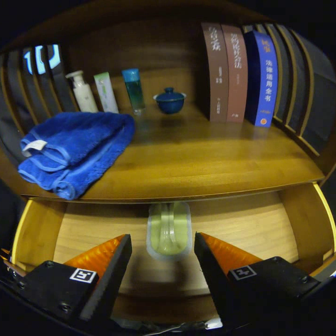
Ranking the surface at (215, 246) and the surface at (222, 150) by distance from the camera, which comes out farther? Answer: the surface at (222, 150)
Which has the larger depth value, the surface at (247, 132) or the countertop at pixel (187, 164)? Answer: the surface at (247, 132)
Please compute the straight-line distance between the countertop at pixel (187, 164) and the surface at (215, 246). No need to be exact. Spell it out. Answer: thirteen centimetres
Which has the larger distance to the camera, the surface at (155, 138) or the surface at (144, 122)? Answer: the surface at (144, 122)
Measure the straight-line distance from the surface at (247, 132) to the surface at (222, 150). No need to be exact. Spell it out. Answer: nine centimetres
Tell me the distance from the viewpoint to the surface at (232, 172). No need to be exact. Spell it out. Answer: eighteen centimetres
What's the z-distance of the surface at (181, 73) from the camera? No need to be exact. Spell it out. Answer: thirty-four centimetres
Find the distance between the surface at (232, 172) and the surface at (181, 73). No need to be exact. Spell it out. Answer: thirty-five centimetres
